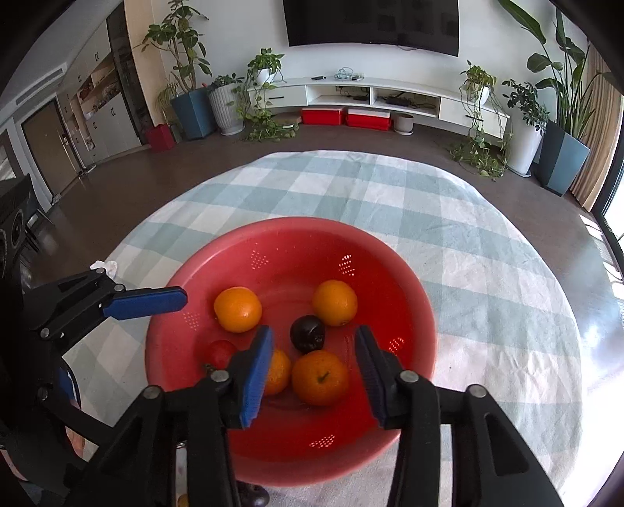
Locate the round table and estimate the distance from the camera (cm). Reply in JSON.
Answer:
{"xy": [488, 273], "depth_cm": 21.3}

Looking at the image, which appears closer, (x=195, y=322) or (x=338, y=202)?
(x=195, y=322)

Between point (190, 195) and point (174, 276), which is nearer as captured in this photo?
point (174, 276)

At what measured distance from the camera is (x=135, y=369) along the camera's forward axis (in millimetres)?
179

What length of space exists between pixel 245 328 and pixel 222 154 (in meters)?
1.887

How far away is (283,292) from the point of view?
219 mm

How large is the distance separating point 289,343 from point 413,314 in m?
0.101

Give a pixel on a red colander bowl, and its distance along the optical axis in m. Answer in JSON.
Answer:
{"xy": [387, 252], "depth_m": 0.172}

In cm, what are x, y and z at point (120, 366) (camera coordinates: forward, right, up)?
(17.9, -20.6, -10.2)

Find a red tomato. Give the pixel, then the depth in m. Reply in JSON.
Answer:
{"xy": [219, 353], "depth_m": 0.160}

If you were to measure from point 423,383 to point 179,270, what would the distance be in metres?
0.187

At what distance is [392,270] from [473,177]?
151.2cm

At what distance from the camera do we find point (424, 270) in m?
0.225

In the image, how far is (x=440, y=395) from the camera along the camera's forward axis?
2.72 inches

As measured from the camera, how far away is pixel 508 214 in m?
0.967

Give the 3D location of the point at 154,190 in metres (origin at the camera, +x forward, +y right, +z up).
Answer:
(1.497, -1.237, 0.627)

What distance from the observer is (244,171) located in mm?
380

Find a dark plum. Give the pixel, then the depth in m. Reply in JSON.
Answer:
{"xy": [307, 334], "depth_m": 0.170}

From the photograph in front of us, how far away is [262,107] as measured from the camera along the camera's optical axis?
161.0 cm

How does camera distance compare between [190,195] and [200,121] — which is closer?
[190,195]

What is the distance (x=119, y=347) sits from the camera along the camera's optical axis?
7.57 inches

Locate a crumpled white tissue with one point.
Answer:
(105, 266)
